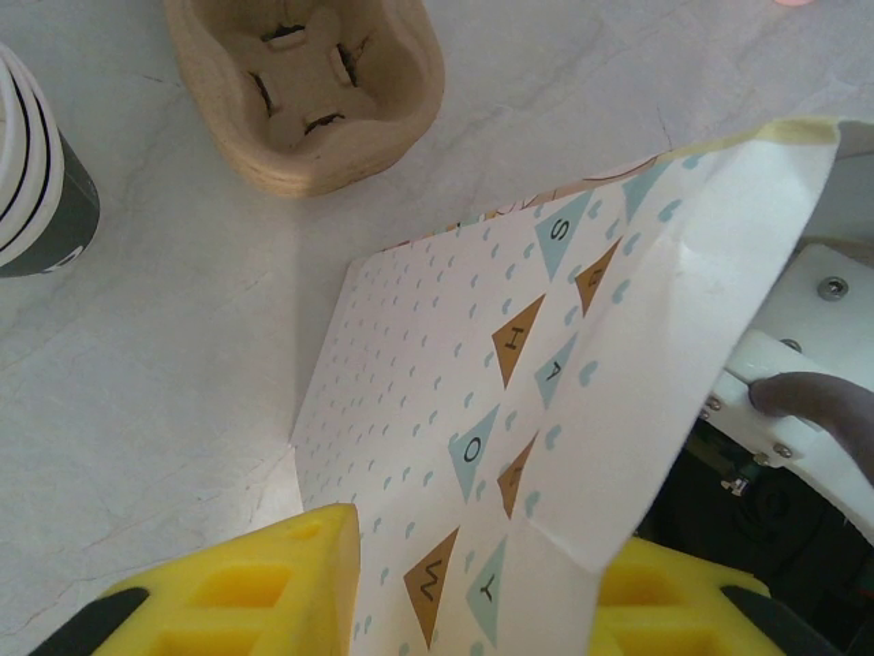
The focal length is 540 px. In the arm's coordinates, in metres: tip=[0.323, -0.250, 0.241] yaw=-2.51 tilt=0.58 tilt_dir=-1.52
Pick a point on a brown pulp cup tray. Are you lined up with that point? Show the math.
Brown pulp cup tray: pixel (314, 92)
Going straight down, the gripper lands at: (433, 532)
Gap right in the picture ≈ 0.003 m
Gap up in the picture ≈ 0.155 m
Picture right, in the arm's axes = (cos(yaw), sin(yaw)) = (cos(-2.51), sin(-2.51)) = (-0.807, -0.590)
Picture up, in the arm's axes = (-sin(yaw), cos(yaw)) = (0.590, -0.807)
Move = gap right * picture right + gap up * picture up = 0.003 * (-0.807, -0.590) + 0.155 * (0.590, -0.807) = (0.089, -0.127) m
Goal = tip + move = (0.323, -0.250) + (0.089, -0.127) = (0.412, -0.377) m
Distance to move = sqrt(0.089^2 + (-0.127)^2) = 0.155 m
Lined up (within 0.02 m)? 0.155 >= 0.02, so no
